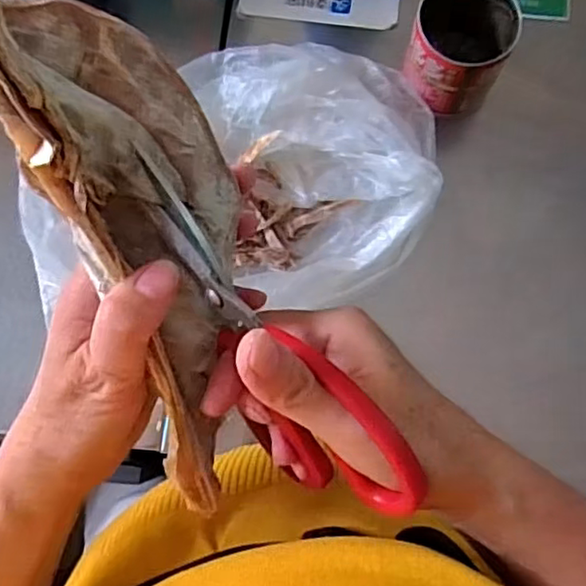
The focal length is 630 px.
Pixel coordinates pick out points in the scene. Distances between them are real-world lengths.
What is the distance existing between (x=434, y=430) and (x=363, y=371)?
0.03m

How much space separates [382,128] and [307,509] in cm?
22.9

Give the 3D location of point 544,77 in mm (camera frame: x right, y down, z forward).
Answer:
(186, -159, 450)

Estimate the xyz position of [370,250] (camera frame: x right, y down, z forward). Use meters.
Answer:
(0.050, -0.027, 0.401)

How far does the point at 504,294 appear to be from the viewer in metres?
0.42

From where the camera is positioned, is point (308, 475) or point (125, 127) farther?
point (308, 475)

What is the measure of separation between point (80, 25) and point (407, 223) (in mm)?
225

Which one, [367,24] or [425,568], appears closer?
[425,568]

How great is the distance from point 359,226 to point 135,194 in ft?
0.64

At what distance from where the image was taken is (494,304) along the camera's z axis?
42.3 centimetres

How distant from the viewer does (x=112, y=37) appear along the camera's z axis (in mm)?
244

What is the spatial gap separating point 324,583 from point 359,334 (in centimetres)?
9.4

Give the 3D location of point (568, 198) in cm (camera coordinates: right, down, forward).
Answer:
(19.3, -6.6, 42.9)

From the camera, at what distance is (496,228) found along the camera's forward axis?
427 millimetres

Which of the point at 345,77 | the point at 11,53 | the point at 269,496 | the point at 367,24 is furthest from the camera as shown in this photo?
the point at 367,24

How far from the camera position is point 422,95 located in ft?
1.40

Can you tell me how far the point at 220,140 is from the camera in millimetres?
398

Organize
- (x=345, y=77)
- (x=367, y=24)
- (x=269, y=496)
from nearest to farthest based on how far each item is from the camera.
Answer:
(x=269, y=496) → (x=345, y=77) → (x=367, y=24)

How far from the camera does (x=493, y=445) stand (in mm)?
246

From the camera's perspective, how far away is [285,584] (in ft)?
0.81

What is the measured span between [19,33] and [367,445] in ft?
0.63

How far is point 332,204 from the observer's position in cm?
41.2
